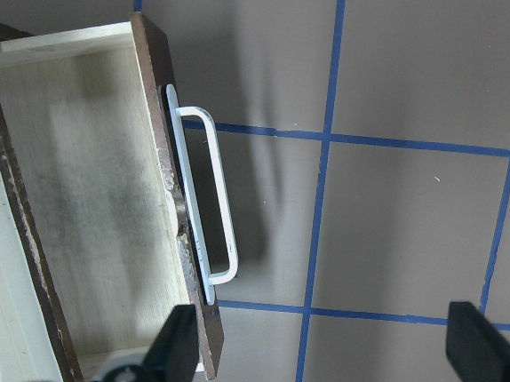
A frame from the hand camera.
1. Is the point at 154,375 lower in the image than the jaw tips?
Yes.
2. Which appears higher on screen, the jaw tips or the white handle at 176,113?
The white handle at 176,113.
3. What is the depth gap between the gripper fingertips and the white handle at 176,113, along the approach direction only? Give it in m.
Around 0.218 m.
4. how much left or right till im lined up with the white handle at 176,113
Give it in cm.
Left by 11.6 cm.
